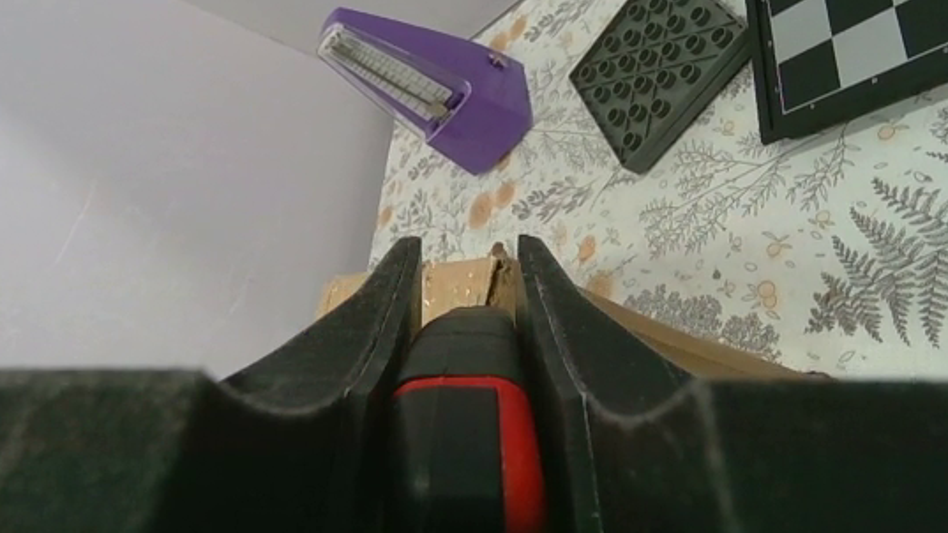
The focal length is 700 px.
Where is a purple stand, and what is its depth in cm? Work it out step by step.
Pixel: (488, 122)
Endpoints: (370, 14), (517, 141)
Size in the image = √((517 − 370)² + (141 − 14)²) = 194 px
Real size ≈ 18.3 cm
Distance = focal length × real size / size in the image = 700 × 18.3 / 194 = 66.0 cm
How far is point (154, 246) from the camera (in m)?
0.776
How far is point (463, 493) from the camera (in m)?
0.077
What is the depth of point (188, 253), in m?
0.794
